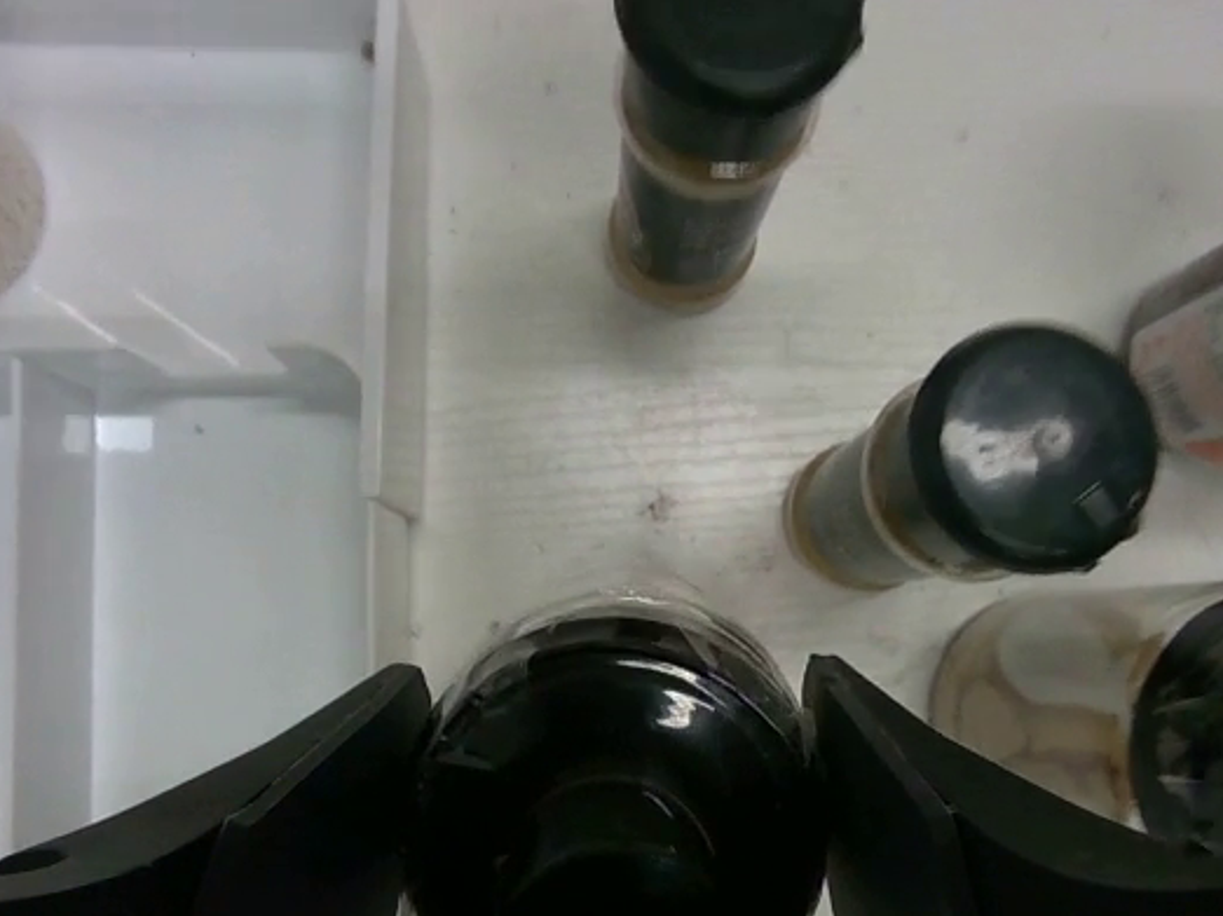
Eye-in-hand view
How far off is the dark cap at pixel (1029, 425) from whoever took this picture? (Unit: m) Depth: 0.141 m.
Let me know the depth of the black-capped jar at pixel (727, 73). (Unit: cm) Somewhere near 14.4 cm.
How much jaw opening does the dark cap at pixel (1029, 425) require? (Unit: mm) My estimate is 40 mm.
